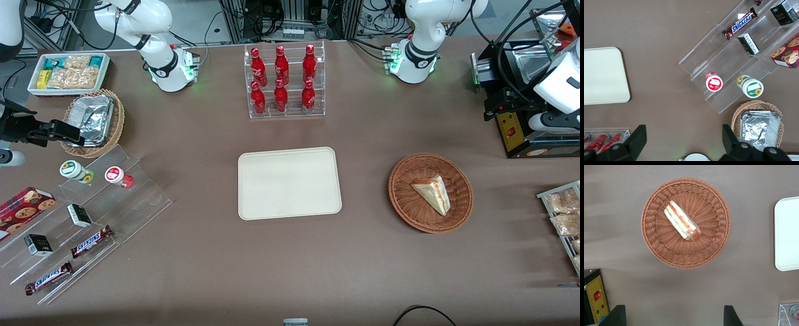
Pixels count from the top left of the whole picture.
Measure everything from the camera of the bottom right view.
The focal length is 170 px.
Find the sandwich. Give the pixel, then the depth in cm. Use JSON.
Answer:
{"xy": [682, 220], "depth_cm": 49.3}

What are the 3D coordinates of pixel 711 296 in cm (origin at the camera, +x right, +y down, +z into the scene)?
(8.0, 20.3, 65.5)

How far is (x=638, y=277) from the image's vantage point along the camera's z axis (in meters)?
0.635

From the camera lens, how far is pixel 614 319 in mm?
123

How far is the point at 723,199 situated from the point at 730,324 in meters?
0.459

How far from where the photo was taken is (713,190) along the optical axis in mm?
521

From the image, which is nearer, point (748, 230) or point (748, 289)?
point (748, 230)

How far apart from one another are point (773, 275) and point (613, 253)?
61.7 cm

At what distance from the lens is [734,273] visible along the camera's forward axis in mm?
638

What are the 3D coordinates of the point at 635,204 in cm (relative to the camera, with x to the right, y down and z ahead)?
(-19.4, -14.2, 58.1)

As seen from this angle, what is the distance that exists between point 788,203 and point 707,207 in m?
0.283

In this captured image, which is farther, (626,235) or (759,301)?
(759,301)

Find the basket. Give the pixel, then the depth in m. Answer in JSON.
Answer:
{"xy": [657, 241], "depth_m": 0.589}

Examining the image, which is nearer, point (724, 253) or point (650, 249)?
point (650, 249)

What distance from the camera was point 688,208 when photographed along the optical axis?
571mm

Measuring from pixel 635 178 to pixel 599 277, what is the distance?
1.269ft

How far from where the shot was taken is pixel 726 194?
22.83 inches

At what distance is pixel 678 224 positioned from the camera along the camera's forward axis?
496mm

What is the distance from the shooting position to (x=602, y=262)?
62.1cm
